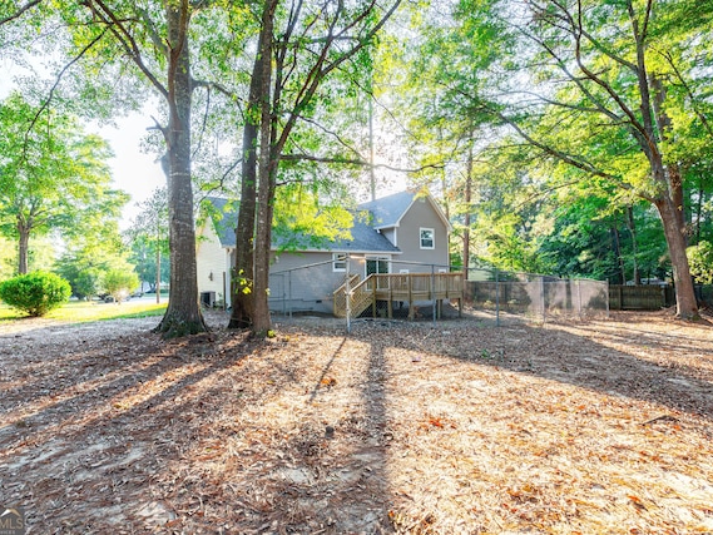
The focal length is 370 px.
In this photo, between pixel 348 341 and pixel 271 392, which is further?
pixel 348 341

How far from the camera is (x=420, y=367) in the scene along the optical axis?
18.6 feet

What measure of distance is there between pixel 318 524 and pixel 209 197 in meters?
11.4

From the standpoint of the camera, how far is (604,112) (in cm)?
1122

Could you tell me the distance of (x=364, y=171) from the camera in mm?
9167

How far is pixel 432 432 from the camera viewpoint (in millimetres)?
3185

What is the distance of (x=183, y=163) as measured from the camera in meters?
7.45

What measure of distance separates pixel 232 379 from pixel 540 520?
152 inches

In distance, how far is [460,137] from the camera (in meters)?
11.3

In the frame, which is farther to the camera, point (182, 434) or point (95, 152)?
point (95, 152)

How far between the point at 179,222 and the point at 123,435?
4.96 metres

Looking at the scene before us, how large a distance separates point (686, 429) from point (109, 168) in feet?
83.1

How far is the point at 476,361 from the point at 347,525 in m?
4.64

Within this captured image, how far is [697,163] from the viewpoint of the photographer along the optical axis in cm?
1260

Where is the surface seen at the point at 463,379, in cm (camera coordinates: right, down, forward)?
(143, 151, 501)

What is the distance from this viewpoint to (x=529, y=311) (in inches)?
536

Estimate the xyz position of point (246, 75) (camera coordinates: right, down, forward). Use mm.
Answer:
(-2510, -4342, 8249)

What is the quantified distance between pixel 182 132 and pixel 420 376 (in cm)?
662

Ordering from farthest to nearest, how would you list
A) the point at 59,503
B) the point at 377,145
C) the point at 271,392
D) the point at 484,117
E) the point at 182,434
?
1. the point at 484,117
2. the point at 377,145
3. the point at 271,392
4. the point at 182,434
5. the point at 59,503

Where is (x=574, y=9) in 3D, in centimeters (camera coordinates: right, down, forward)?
(615, -730, 1058)

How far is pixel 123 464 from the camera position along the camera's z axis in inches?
102

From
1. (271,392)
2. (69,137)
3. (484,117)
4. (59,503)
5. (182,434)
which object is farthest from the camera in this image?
(69,137)
